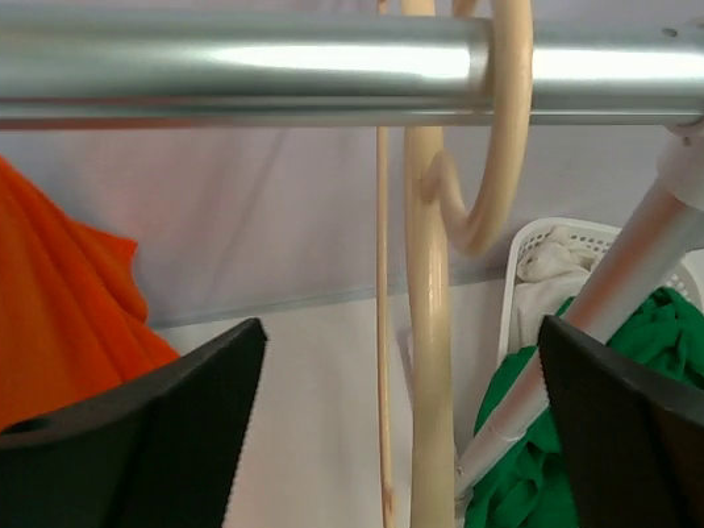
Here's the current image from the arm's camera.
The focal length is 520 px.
| the orange garment at (66,335) from gripper fingertips | 0.309m |
| the silver metal rail at (69,69) left-right offset | left 0.048m |
